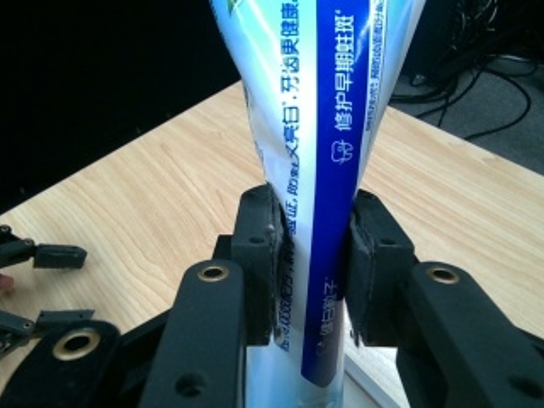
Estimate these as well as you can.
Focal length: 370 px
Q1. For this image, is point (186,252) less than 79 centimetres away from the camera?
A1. yep

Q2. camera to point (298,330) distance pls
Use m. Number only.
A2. 0.095

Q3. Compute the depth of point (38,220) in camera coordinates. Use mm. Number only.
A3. 390

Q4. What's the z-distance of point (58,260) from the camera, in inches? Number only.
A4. 12.7

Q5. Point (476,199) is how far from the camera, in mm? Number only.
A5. 344

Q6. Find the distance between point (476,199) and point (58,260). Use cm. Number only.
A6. 38.2

